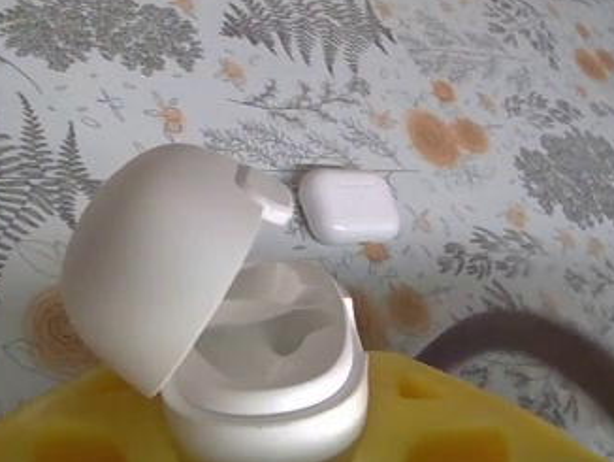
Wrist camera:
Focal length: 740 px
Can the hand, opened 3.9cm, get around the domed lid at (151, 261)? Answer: Yep
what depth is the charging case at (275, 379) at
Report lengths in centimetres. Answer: 6.8cm
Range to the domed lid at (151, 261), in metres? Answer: 0.068m
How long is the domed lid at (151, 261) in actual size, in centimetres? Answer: 2.4cm
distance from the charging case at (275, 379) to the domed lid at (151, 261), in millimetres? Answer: 16mm
